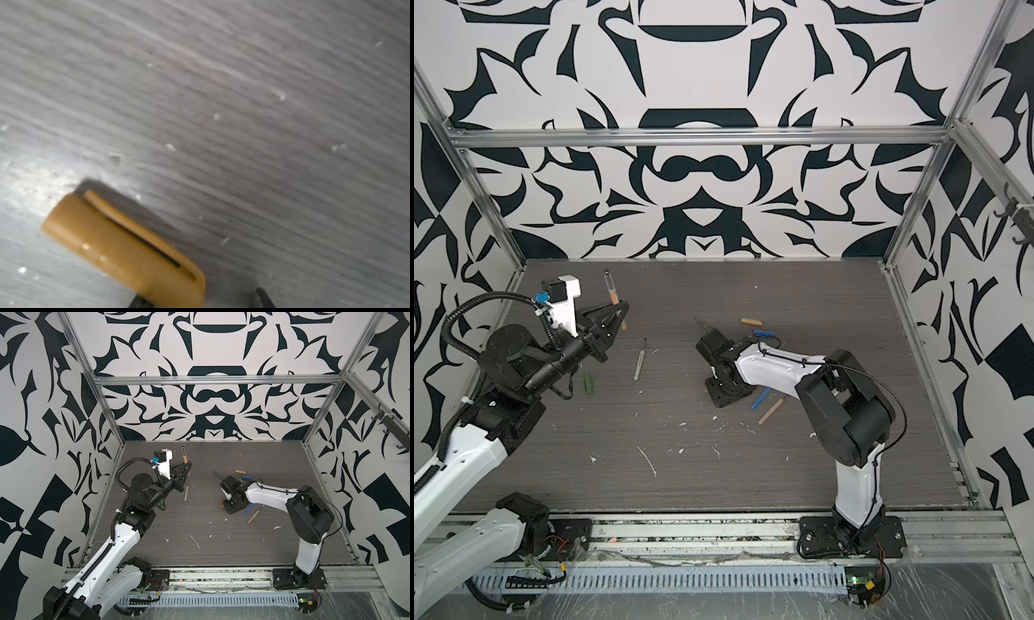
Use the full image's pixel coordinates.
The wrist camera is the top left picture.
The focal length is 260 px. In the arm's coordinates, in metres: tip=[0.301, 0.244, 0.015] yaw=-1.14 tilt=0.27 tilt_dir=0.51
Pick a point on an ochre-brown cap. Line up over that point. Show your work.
Ochre-brown cap: at (126, 251)
Where the gripper would land: (200, 301)
Error right in the picture ≈ -0.024 m
Error up in the picture ≈ 0.022 m
Picture right, in the arm's axes = (cos(yaw), sin(yaw)) = (cos(-1.14), sin(-1.14)) = (0.418, -0.909)
Picture up, in the arm's axes = (-sin(yaw), cos(yaw)) = (0.909, 0.418)
Move = error right × picture right + error up × picture up = -0.024 × (0.418, -0.909) + 0.022 × (0.909, 0.418) = (0.010, 0.031) m
Target = tip + move = (0.301, 0.244) + (0.010, 0.031) = (0.311, 0.275) m
Distance to move = √(0.010² + 0.031²) = 0.033 m
Lined up before moving (within 0.02 m)? 0.033 ≥ 0.02, so no
